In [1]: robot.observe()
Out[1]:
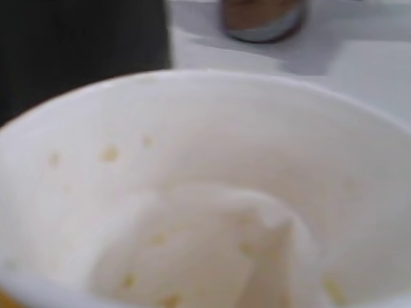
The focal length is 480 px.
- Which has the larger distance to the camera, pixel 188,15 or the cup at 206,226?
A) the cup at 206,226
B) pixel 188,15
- B)
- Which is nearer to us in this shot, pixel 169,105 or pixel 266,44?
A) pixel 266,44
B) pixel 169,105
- B)
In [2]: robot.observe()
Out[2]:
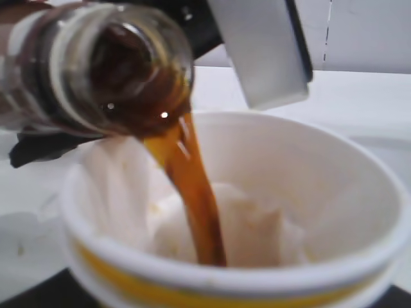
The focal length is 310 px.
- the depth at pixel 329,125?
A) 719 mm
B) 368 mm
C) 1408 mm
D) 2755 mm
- B)
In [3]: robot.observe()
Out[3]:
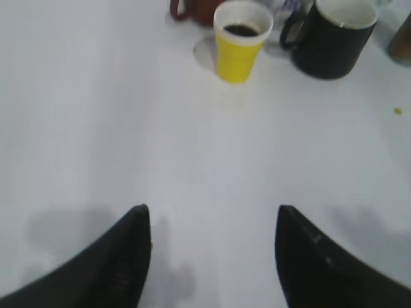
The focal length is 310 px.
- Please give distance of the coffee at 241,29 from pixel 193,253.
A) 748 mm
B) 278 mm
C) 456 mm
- B)
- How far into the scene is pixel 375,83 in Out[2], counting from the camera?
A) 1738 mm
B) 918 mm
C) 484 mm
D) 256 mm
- C)
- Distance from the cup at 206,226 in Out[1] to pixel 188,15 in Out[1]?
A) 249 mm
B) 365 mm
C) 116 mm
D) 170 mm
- A)
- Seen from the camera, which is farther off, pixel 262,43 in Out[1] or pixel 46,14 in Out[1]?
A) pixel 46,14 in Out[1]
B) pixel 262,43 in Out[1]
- B)
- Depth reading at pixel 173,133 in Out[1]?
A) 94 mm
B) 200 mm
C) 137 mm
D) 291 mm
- A)
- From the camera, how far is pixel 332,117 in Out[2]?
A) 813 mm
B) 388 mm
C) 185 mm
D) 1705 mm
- B)
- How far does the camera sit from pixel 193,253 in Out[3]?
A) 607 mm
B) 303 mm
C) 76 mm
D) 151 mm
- B)
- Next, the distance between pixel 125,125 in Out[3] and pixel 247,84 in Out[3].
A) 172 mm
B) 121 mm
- A)
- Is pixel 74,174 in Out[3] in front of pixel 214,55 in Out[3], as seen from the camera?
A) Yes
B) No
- A)
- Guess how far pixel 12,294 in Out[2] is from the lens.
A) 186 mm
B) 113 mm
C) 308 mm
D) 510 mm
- A)
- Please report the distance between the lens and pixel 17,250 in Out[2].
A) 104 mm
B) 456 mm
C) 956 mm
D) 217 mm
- D)
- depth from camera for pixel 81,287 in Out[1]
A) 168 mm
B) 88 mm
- B)
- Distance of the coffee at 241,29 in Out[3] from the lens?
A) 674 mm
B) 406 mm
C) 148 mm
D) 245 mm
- B)
